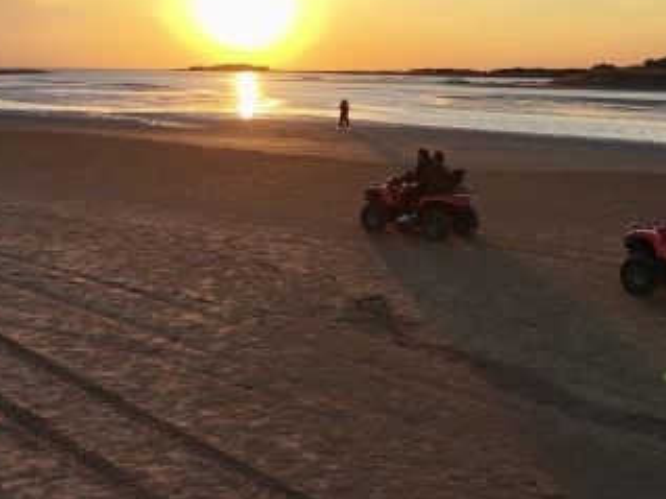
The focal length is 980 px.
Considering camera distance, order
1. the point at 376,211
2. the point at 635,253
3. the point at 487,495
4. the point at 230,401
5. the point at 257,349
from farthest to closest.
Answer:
the point at 376,211 → the point at 635,253 → the point at 257,349 → the point at 230,401 → the point at 487,495

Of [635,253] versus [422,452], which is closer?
[422,452]

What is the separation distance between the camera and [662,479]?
6580mm

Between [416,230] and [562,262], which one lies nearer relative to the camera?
[562,262]

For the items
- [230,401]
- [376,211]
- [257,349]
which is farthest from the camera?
[376,211]

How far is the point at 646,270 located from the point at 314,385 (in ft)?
17.1

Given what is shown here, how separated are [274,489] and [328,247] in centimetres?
894

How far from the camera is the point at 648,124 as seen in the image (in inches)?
1927

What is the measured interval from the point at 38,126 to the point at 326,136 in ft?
43.1

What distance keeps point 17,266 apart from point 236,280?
3.03 meters

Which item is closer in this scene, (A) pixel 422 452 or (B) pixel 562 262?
(A) pixel 422 452

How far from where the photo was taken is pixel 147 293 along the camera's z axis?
12.2 meters

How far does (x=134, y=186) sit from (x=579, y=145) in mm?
18694

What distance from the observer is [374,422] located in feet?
25.5

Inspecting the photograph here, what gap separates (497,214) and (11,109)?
4796 cm

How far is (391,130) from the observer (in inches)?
1735

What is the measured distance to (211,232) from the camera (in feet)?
54.4

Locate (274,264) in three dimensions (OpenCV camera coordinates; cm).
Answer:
(-79, 20, 1399)

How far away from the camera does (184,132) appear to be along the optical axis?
41.6 metres

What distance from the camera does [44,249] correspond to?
49.2ft

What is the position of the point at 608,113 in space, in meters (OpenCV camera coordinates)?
(17.06, -8.41, 59.25)

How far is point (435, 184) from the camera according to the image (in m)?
16.2

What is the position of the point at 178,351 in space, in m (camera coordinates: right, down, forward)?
(-1.45, 0.97, 9.76)
